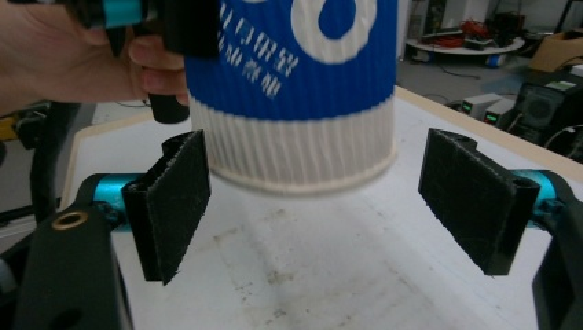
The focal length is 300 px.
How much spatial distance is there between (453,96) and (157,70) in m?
2.175

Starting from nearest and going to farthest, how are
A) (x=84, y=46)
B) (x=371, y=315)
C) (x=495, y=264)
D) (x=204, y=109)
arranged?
1. (x=495, y=264)
2. (x=204, y=109)
3. (x=84, y=46)
4. (x=371, y=315)

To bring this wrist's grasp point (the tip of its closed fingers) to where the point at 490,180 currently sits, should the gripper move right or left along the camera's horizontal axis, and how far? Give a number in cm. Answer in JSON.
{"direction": "right", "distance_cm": 4.5}

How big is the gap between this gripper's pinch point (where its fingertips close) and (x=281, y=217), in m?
0.196

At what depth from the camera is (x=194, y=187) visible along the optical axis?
0.322 feet

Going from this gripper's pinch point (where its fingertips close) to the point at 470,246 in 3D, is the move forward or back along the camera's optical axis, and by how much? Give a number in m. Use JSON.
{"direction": "back", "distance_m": 0.024}

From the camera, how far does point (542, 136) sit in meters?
1.247

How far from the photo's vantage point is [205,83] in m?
0.114

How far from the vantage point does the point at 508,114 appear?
4.702 ft

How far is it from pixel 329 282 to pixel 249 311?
66 millimetres

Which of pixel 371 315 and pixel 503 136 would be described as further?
pixel 503 136

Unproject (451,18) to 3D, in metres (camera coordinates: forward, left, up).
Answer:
(2.489, -1.353, 1.237)

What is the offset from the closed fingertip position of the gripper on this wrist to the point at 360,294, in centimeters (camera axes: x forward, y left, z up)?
(11.7, -4.5, -9.2)

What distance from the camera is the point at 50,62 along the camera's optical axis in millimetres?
173

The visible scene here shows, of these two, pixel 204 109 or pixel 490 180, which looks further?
pixel 204 109

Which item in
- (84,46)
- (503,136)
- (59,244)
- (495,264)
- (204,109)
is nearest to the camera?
(59,244)

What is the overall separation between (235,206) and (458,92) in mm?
2142

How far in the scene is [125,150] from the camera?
0.432 meters

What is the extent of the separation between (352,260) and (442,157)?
17.6 cm

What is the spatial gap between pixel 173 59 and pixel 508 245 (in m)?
0.164

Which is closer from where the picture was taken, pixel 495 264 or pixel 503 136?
pixel 495 264

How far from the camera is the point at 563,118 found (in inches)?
47.56

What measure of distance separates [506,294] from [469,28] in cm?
276.2

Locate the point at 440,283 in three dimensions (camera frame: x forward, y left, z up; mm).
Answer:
(232, -118, -93)

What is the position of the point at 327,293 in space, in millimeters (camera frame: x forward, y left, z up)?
(232, -29, -100)

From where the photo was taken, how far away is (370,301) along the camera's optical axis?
22.5 centimetres

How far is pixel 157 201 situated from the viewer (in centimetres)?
7.5
